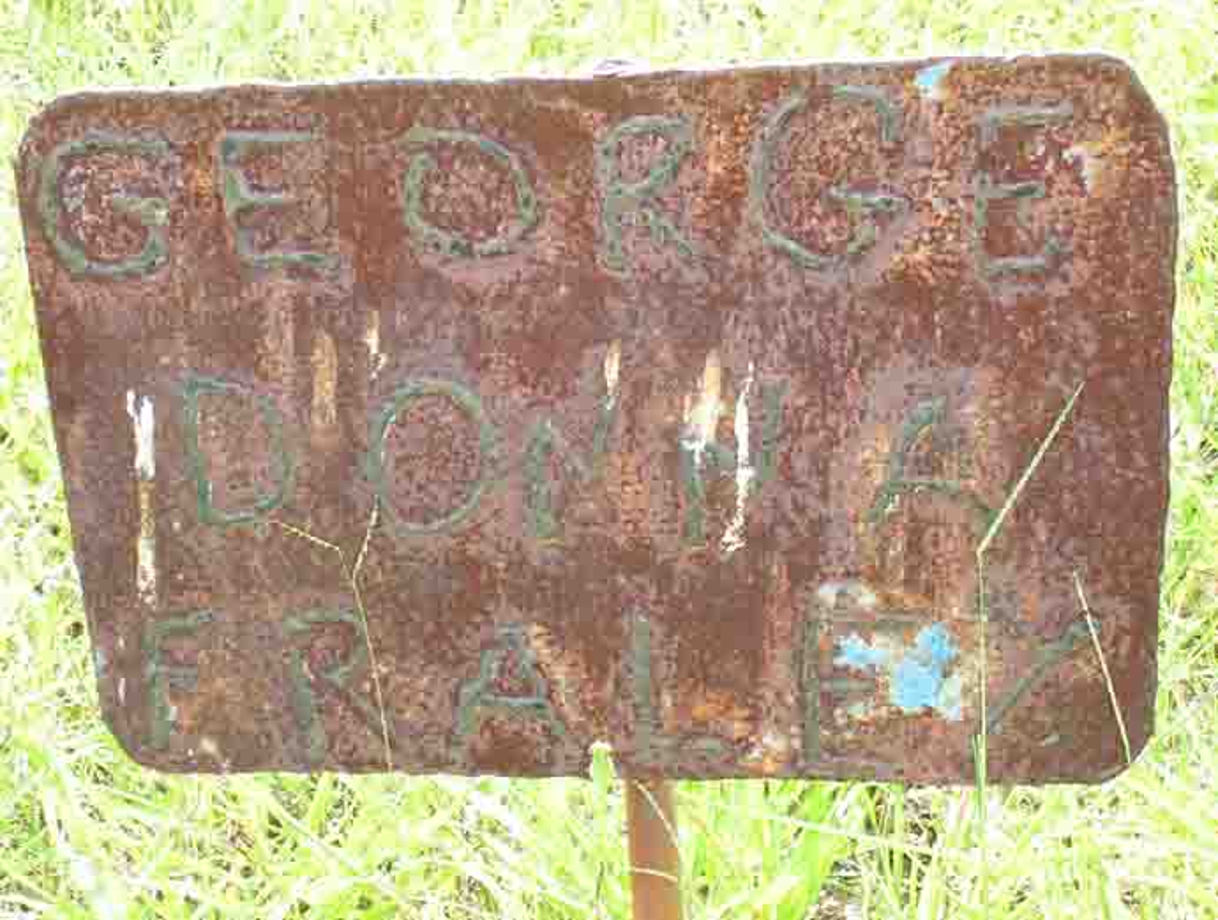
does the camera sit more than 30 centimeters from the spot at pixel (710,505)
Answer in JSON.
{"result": true}
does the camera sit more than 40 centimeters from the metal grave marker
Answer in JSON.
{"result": true}
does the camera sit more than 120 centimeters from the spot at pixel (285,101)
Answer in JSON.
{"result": false}
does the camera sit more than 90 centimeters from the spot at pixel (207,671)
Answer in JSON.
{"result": false}
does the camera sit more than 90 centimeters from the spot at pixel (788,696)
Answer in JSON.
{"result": false}
